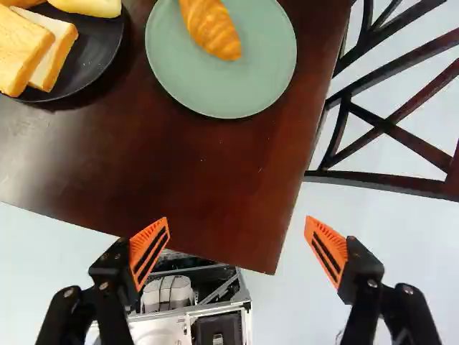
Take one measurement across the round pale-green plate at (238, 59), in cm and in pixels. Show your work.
Actual size: about 25.6 cm
Endpoints: (148, 59), (295, 59)
Size in pixels = 295 - 148 = 147 px
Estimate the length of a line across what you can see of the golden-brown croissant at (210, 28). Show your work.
Actual size: about 7.2 cm
Endpoints: (190, 36), (232, 20)
Size in pixels = sqrt((232 - 190)^2 + (36 - 20)^2) = 45 px
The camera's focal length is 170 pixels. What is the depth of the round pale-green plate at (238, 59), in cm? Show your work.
Distance from the camera = focal length * actual size / size in pixels = 170 * 25.6 / 147 = 29.6 cm
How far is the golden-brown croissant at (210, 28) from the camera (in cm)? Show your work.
Distance from the camera = focal length * actual size / size in pixels = 170 * 7.2 / 45 = 27.2 cm
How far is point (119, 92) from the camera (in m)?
0.285
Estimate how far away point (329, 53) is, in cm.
33.3
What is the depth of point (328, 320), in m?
1.095
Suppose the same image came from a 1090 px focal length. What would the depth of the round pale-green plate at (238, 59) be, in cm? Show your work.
Distance from the camera = focal length * actual size / size in pixels = 1090 * 25.6 / 147 = 189.8 cm
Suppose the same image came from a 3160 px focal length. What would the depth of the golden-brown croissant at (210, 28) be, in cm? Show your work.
Distance from the camera = focal length * actual size / size in pixels = 3160 * 7.2 / 45 = 505.6 cm
